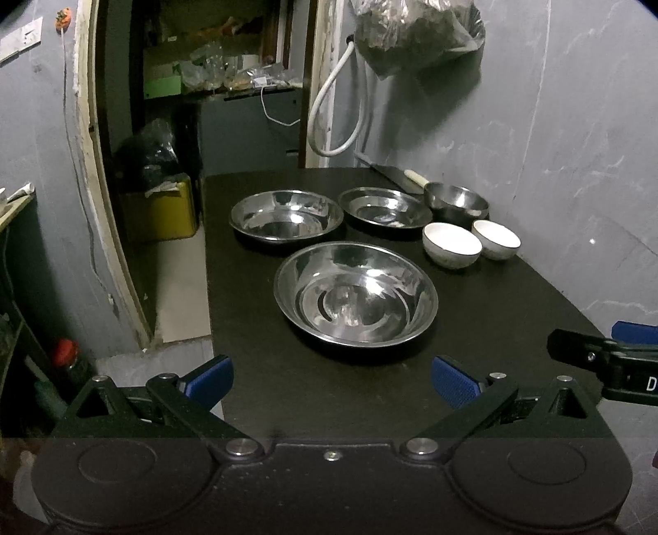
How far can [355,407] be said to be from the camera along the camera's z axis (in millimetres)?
229

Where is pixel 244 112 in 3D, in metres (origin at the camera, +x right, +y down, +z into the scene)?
(-0.364, -0.689, 1.072)

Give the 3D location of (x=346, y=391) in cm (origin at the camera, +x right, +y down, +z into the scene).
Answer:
(0.9, 8.8, 24.2)

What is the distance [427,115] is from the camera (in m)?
0.612

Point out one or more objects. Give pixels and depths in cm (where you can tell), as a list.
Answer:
- big steel plate (355, 292): 33.1 cm
- steel bowl (457, 202)
- dark table (513, 312): 34.3 cm
- knife (401, 175): 71.2 cm

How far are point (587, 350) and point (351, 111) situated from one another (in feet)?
3.057

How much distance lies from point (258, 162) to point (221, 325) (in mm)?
1119

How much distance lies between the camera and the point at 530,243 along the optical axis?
1.458ft

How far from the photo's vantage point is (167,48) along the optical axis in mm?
1305

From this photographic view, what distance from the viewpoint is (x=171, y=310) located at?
1.286 meters

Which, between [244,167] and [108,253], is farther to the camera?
[244,167]

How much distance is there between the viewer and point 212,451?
0.055m

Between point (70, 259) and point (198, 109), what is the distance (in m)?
0.769

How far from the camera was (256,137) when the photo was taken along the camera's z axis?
115.4 cm

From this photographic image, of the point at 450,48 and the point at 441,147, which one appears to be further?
the point at 441,147

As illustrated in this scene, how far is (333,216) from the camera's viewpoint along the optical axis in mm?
446

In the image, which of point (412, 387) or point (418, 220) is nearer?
point (412, 387)

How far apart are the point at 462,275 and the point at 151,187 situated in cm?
168.9
